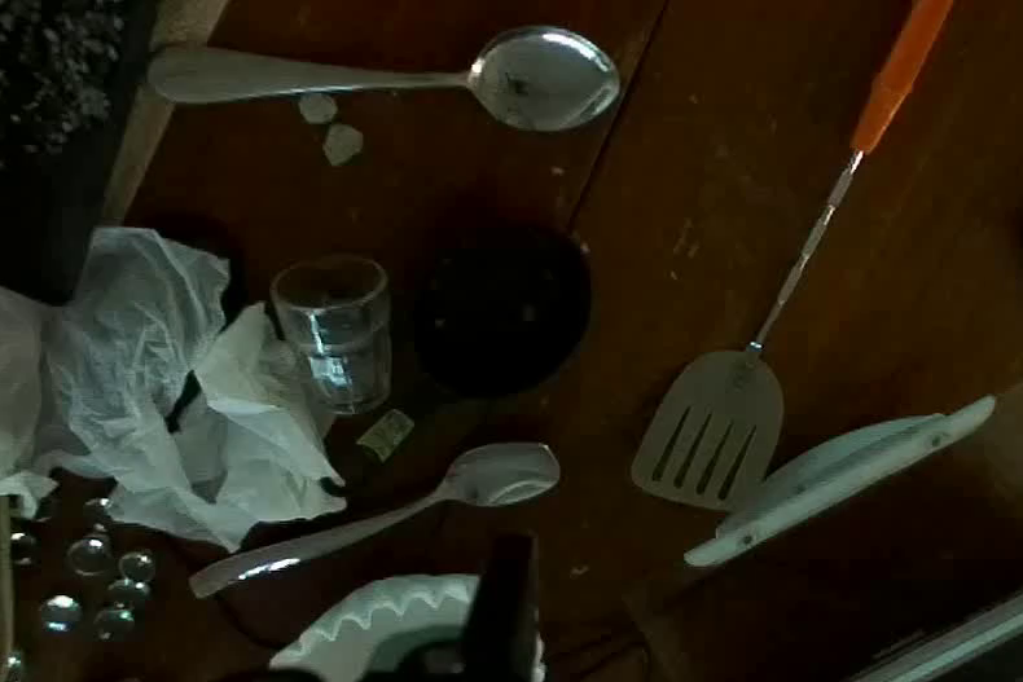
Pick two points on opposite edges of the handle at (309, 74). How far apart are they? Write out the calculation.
Actual size ≈ 12.8 cm
Opposite edges: (149, 74), (457, 74)
Apparent size = 457 - 149 = 308 px
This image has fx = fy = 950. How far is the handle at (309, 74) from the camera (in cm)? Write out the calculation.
Distance = focal length * actual size / apparent size = 950 * 12.8 / 308 = 39.5 cm
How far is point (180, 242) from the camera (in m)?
0.43
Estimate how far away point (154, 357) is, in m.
0.43
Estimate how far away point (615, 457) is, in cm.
53.7
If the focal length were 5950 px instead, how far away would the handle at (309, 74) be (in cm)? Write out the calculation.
Distance = focal length * actual size / apparent size = 5950 * 12.8 / 308 = 247.3 cm
